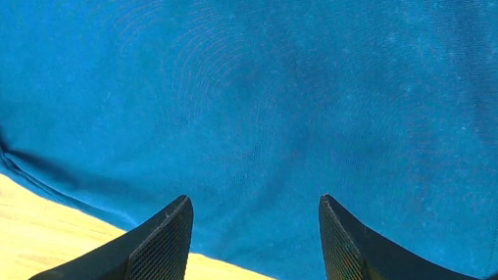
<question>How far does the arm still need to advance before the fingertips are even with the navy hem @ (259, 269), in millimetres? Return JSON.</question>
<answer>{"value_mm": 35}</answer>
